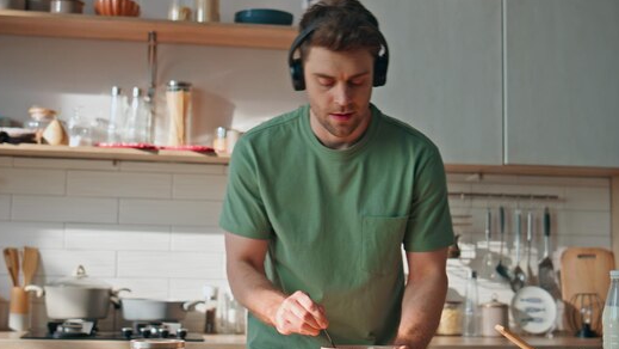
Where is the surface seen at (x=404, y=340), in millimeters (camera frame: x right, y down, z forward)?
(213, 370, 2168)

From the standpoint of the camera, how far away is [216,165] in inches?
165

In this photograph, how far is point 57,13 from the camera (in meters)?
3.83

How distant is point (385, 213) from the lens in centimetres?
231

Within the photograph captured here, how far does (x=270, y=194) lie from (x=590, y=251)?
2.38 m

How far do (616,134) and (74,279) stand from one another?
2.30 metres

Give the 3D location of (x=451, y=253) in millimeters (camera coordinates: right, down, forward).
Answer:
(616, 344, 4213)

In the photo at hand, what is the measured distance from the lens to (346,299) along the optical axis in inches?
91.5

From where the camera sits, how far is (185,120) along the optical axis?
403 cm

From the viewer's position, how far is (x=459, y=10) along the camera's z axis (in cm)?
402

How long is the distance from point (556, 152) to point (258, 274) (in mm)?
2110

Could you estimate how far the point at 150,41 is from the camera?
162 inches

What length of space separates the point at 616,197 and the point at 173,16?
212 cm

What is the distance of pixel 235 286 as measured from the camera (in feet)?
7.50

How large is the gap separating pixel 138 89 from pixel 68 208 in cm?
59

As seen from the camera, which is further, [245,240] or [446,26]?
[446,26]

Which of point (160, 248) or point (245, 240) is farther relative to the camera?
point (160, 248)

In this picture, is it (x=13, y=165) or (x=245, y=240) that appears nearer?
(x=245, y=240)

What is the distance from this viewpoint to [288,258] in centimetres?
234

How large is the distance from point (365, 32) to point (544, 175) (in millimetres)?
2404

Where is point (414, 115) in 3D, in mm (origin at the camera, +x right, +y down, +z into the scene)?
(426, -239, 3940)
